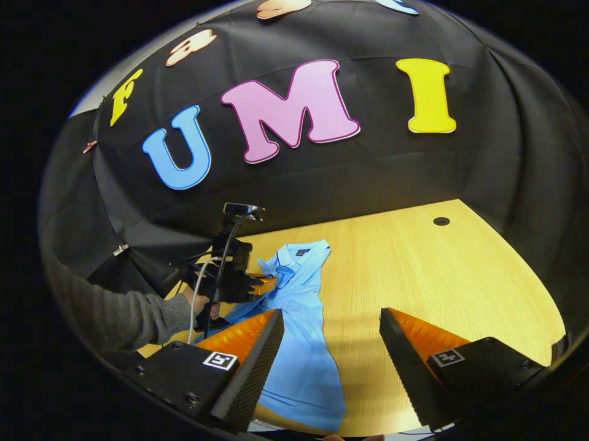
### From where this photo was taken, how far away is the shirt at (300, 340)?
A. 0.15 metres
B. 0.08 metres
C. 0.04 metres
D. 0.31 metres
D.

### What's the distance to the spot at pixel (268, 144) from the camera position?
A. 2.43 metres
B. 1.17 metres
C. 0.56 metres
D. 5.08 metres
C.

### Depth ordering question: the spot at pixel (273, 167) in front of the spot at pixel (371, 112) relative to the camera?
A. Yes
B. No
B.

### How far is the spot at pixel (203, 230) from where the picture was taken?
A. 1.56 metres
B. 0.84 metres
B.

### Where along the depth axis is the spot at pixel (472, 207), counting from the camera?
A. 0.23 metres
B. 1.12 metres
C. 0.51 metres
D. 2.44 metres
C.

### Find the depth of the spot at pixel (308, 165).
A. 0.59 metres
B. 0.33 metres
A.

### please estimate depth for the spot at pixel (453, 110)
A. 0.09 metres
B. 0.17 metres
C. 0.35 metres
C.

